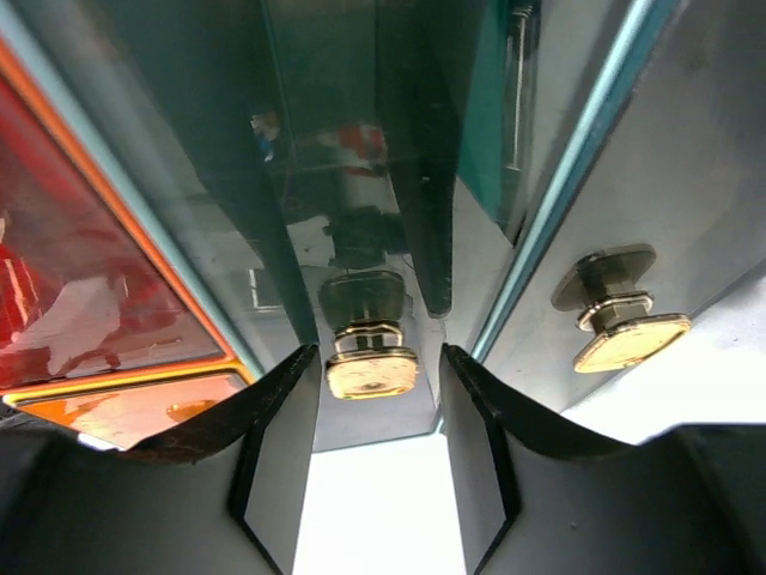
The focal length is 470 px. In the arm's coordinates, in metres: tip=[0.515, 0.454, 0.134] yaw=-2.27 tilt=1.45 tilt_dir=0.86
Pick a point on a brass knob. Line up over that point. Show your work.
Brass knob: at (600, 286)
Where the gripper would land: (588, 328)
Offset right in the image ≈ -0.001 m
Offset up in the image ≈ 0.020 m
Image right, in the arm's axes = (cos(yaw), sin(yaw)) = (cos(-2.27), sin(-2.27)) = (-0.644, -0.765)
Image up, in the arm's axes = (-sin(yaw), cos(yaw)) = (0.765, -0.644)
Move = offset right · image right + offset up · image up = -0.001 · (-0.644, -0.765) + 0.020 · (0.765, -0.644) = (0.016, -0.012) m
New position = tip + move = (0.515, 0.454) + (0.016, -0.012) = (0.531, 0.442) m
Length of the move = √(0.016² + (-0.012)²) = 0.02000 m
Already lined up (within 0.02 m)? 0.02000 ≥ 0.02, so no
